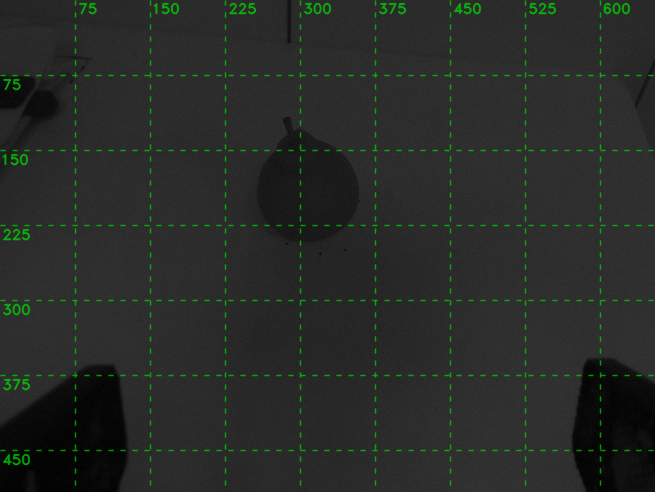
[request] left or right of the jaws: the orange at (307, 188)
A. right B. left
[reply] B
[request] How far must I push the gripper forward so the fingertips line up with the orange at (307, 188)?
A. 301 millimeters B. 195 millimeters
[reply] A
